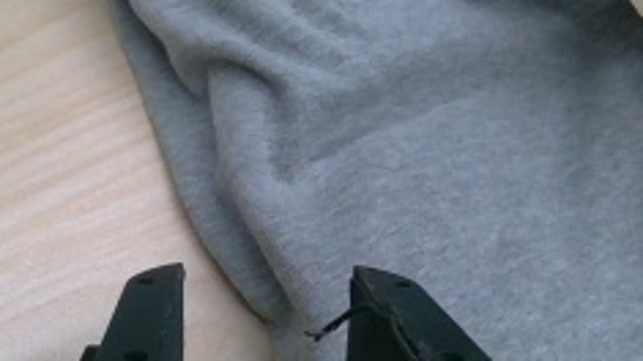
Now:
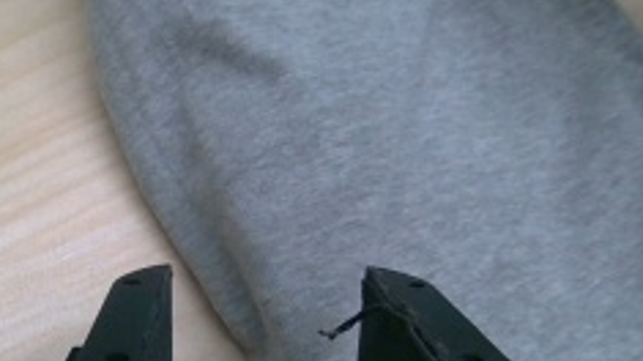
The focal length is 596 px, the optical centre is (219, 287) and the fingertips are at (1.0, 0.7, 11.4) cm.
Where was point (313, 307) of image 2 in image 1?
[320, 280]
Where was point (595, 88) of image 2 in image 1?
[595, 78]
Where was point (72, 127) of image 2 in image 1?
[102, 103]
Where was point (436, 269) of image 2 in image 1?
[448, 243]
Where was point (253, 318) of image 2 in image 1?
[276, 294]
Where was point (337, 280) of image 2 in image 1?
[340, 255]
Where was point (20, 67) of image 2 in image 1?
[52, 48]
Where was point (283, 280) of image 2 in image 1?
[289, 257]
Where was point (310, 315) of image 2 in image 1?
[318, 288]
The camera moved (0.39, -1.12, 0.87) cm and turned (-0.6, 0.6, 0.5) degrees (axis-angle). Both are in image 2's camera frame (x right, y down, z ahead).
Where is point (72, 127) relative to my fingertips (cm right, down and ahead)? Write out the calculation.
Match in image 1: (102, 103)
Lens distortion: small
Without the rotation = (102, 103) rotated by (0.6, -0.6, -0.5) degrees = (93, 97)
Disparity in y = 97 - 127 = -30 px
Pixels from centre = 97 - 287 = -190 px
Depth = (focal length * move down - pixels from centre * move ahead) / disparity = (596 * (-1.12) - (-190) * 0.87) / (-30) = (-667.52 - (-165.3)) / (-30) = -502.22 / (-30) = 16.7 cm
Right of the camera = (x - centre x) * depth / focal length = (72 - 219) * 16.7 / 596 = -4.1 cm
Down from the camera = (y - centre y) * depth / focal length = (127 - 287) * 16.7 / 596 = -4.5 cm
Offset = (right, down, depth) - fingertips = (-4.1, -4.5, 16.7) - (1.0, 0.7, 11.4) = (-5.1, -5.2, 5.3) cm
Would the fingertips close on that exact spot? no
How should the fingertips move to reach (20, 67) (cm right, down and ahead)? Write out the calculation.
Match in image 1: (52, 48)
Lens distortion: small
Without the rotation = (52, 48) rotated by (0.6, -0.6, -0.5) degrees = (42, 41)
Disparity in y = 41 - 67 = -26 px
Pixels from centre = 41 - 287 = -246 px
Depth = (focal length * move down - pixels from centre * move ahead) / disparity = (596 * (-1.12) - (-246) * 0.87) / (-26) = (-667.52 - (-214.02)) / (-26) = -453.5 / (-26) = 17.4 cm
Right of the camera = (x - centre x) * depth / focal length = (20 - 219) * 17.4 / 596 = -5.8 cm
Down from the camera = (y - centre y) * depth / focal length = (67 - 287) * 17.4 / 596 = -6.4 cm
Offset = (right, down, depth) - fingertips = (-5.8, -6.4, 17.4) - (1.0, 0.7, 11.4) = (-6.8, -7.1, 6.0) cm
Would the fingertips close on that exact spot? no
